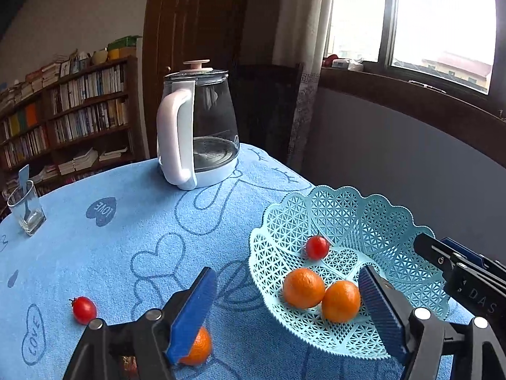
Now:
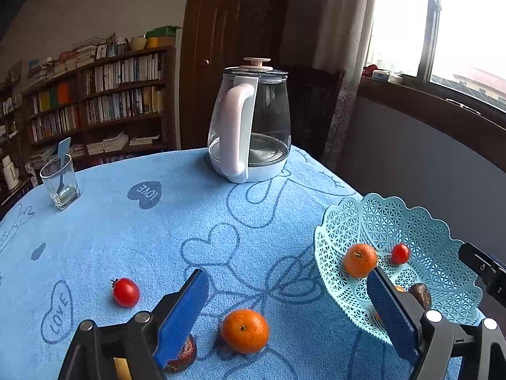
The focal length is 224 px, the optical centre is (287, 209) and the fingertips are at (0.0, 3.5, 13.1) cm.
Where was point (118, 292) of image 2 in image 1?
[77, 310]
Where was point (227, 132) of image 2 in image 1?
[165, 140]
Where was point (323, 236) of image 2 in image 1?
[264, 238]
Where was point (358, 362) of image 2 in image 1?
[312, 370]
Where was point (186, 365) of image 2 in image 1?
[137, 377]
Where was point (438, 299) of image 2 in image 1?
[405, 293]
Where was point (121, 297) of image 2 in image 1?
[81, 316]
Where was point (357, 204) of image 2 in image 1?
[305, 198]
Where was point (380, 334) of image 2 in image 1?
[334, 338]
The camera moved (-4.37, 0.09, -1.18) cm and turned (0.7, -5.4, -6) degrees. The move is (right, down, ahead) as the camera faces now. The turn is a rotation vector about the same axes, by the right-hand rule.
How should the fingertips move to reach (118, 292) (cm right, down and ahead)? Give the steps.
In image 1: (77, 310)
Lens distortion: too large to triangulate
Depth by eye ≈ 15.6 cm
Right of the camera ≈ -16.1 cm
Down from the camera ≈ 7.9 cm
Offset = (right, down, depth) − fingertips = (-16.1, 7.9, 15.6) − (0.0, 3.5, 13.1) = (-16.1, 4.4, 2.5) cm
Between the fingers? no
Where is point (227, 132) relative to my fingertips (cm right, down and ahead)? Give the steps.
In image 1: (165, 140)
Lens distortion: too large to triangulate
Depth by eye ≈ 26.4 cm
Right of the camera ≈ -7.7 cm
Down from the camera ≈ -9.7 cm
Offset = (right, down, depth) − fingertips = (-7.7, -9.7, 26.4) − (0.0, 3.5, 13.1) = (-7.7, -13.2, 13.3) cm
Between the fingers? no
